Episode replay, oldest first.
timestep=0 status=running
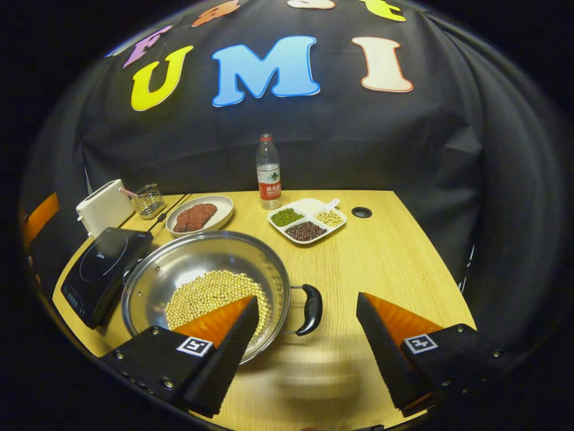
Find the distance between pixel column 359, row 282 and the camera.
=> 28.4 cm
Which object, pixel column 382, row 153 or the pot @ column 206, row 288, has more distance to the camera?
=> pixel column 382, row 153
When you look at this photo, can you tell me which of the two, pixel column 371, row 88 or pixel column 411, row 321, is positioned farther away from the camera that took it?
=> pixel column 371, row 88
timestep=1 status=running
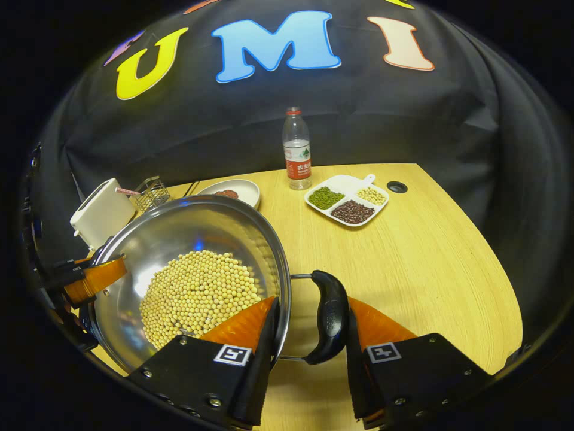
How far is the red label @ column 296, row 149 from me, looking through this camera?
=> 40.4 cm
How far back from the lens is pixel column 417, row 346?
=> 4.9 cm
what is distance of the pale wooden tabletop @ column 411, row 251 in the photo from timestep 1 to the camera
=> 27.3 cm
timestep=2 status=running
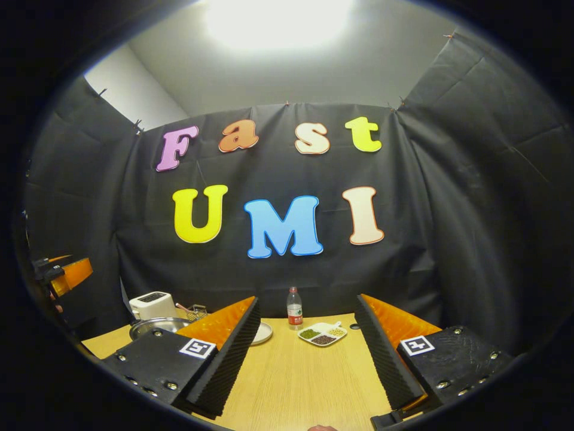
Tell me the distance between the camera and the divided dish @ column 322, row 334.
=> 58.6 cm
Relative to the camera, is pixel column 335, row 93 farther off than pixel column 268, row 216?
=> yes
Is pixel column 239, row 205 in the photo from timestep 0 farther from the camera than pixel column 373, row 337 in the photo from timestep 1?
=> yes
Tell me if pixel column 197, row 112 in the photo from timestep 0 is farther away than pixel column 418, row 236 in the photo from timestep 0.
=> yes
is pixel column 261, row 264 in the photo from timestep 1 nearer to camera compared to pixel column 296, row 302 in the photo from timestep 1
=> yes
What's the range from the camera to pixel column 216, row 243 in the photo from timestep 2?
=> 89.8 cm
